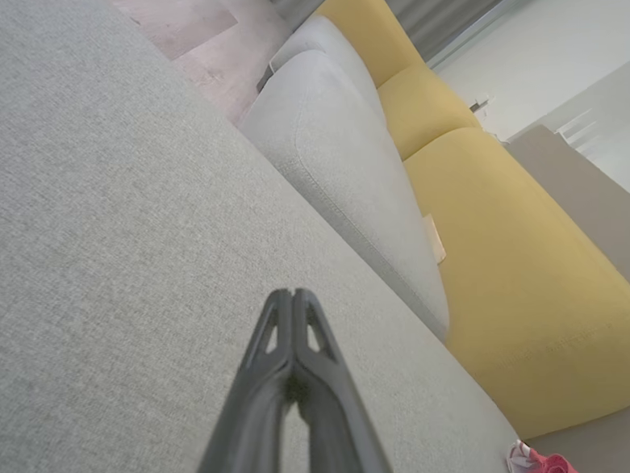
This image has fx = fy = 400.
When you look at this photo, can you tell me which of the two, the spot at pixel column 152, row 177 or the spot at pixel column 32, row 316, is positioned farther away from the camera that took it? spot at pixel column 152, row 177
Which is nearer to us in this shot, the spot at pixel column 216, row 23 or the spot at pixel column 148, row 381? spot at pixel column 148, row 381
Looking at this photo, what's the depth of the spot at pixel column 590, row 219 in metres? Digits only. 1.30
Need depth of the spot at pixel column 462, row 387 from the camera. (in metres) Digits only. 0.52
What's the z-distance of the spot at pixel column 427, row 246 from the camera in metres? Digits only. 1.01
